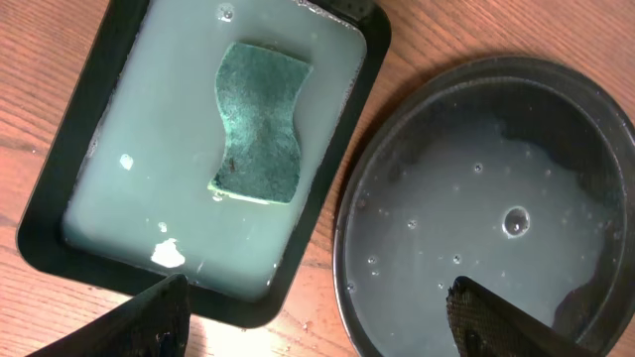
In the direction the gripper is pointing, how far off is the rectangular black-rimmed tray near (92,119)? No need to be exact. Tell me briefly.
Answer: 6 inches forward.
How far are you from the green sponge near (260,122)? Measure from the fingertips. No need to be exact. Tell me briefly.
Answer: roughly 7 inches
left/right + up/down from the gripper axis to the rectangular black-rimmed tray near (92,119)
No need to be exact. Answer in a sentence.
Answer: The move is 7 inches left and 0 inches up.
